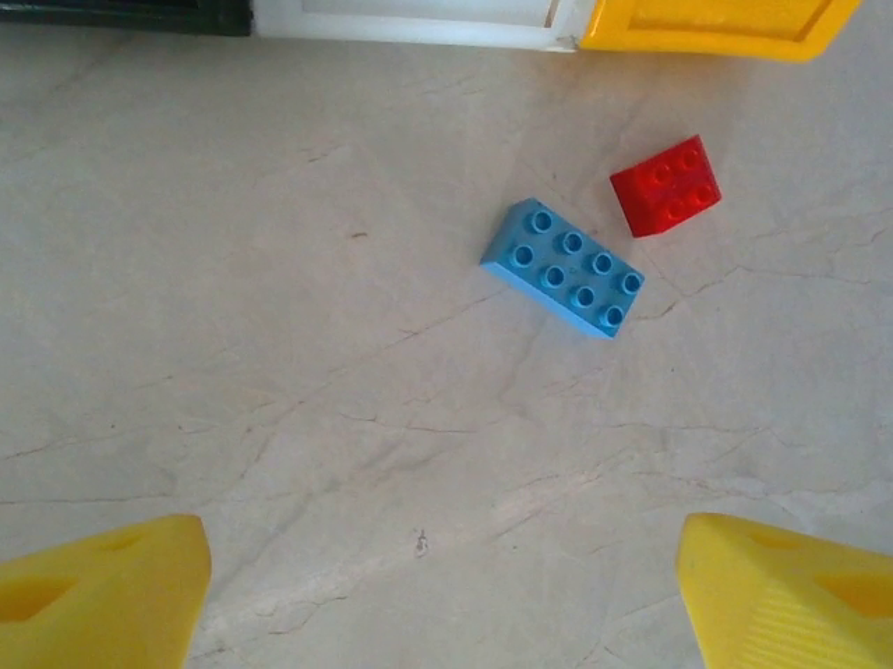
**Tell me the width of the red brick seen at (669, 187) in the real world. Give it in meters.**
0.041 meters

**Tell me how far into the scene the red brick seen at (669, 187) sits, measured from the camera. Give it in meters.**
0.237 meters

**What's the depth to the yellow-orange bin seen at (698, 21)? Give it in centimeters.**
21.8 centimeters

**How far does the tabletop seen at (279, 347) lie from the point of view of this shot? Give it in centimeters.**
21.6 centimeters

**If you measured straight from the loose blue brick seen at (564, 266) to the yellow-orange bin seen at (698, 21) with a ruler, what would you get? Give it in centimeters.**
11.1 centimeters

